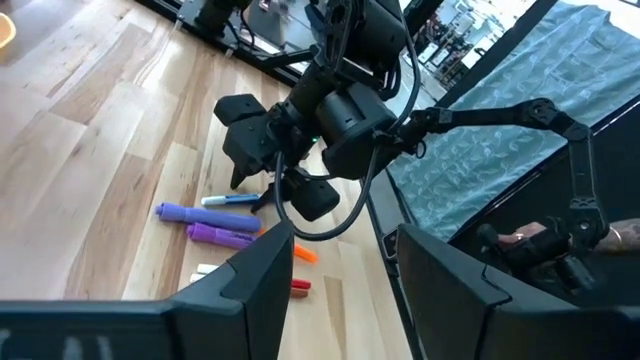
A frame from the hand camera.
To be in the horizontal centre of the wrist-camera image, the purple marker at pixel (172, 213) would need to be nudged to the right.
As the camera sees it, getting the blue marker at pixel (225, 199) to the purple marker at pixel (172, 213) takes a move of 39 mm to the left, 12 mm down and 62 mm back.
